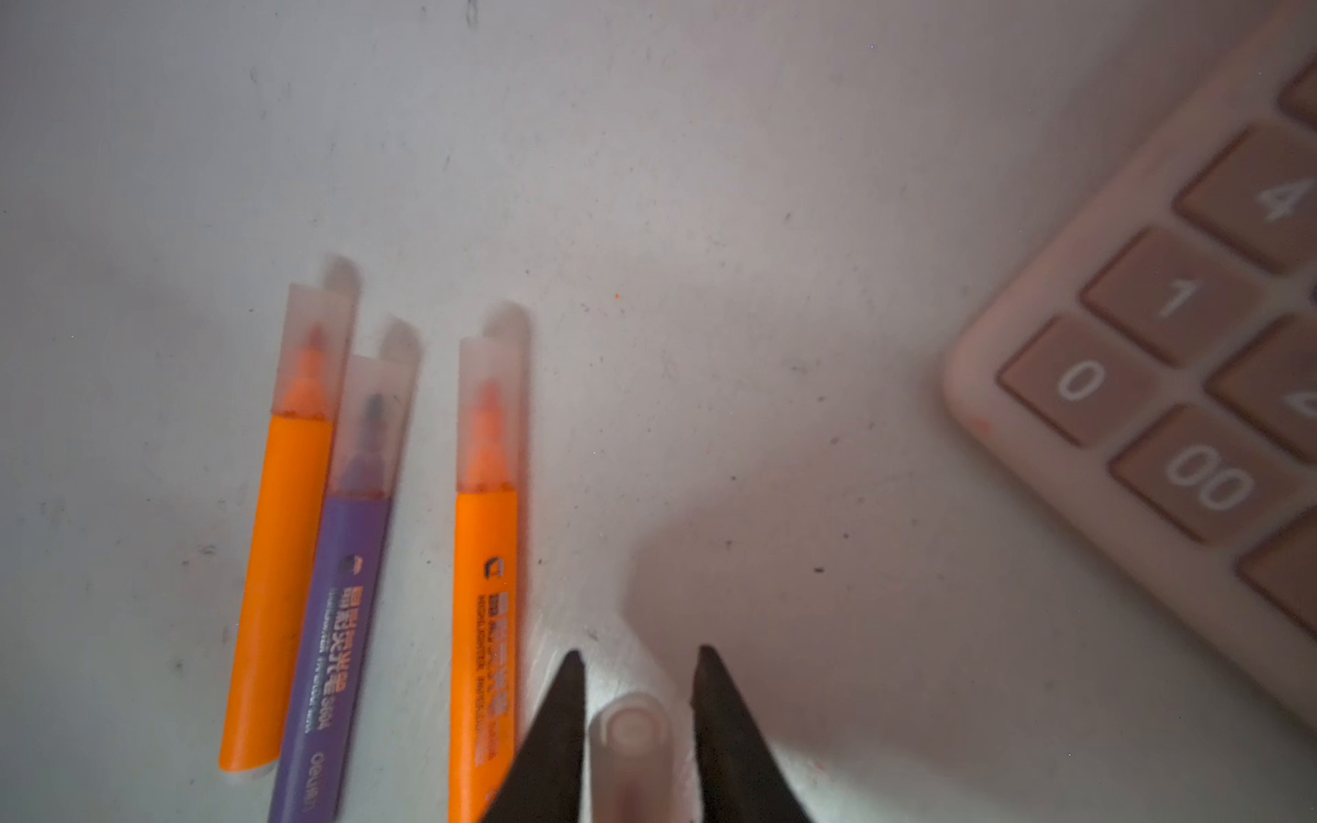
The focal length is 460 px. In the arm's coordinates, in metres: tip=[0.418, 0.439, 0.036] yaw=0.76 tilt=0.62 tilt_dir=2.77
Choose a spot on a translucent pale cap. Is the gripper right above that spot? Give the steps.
Translucent pale cap: at (631, 733)
Going straight down, the gripper lands at: (648, 639)
Gap right in the image ≈ -0.004 m
Gap up in the image ≈ -0.021 m
Image right, in the arm's axes = (cos(yaw), sin(yaw)) = (cos(0.76), sin(0.76)) = (0.725, 0.689)
Image up, in the arm's axes = (-sin(yaw), cos(yaw)) = (-0.689, 0.725)
Move = gap right · image right + gap up · image up = -0.004 · (0.725, 0.689) + (-0.021) · (-0.689, 0.725) = (0.012, -0.018) m
Target = tip + move = (0.418, 0.439) + (0.012, -0.018) = (0.430, 0.421) m
Length of the move = √(0.012² + (-0.018)²) = 0.022 m
Lined up (within 0.02 m)? 0.022 ≥ 0.02, so no
